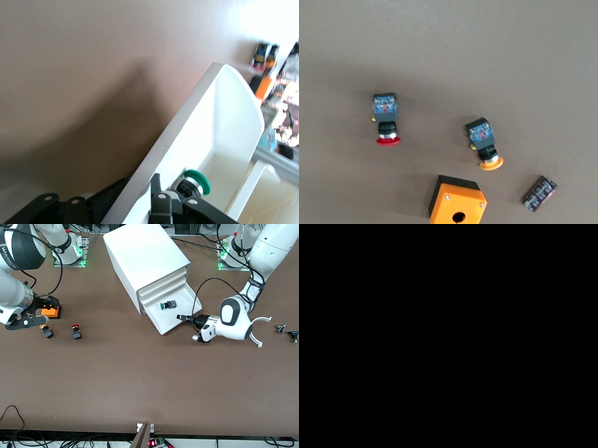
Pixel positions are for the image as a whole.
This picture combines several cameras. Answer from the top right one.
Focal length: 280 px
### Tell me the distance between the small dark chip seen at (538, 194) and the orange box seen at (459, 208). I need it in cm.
15.4 cm or so.

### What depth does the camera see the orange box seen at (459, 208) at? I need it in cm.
45.3 cm.

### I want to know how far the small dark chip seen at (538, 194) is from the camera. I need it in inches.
Maybe 19.5 in.

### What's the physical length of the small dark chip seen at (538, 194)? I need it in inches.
I'd say 2.5 in.

